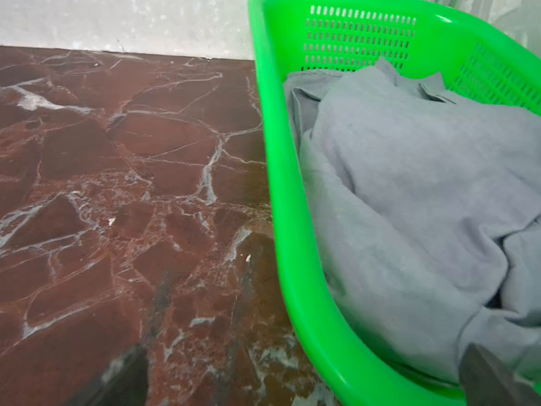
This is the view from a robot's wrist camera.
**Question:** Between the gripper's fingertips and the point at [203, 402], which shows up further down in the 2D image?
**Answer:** the point at [203, 402]

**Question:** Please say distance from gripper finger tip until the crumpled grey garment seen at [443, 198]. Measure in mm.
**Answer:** approximately 180 millimetres

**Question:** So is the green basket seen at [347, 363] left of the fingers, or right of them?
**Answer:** right

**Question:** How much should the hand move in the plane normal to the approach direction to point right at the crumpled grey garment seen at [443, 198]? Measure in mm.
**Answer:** right by 110 millimetres, down by 29 millimetres

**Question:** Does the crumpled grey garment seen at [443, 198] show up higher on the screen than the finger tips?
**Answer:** yes

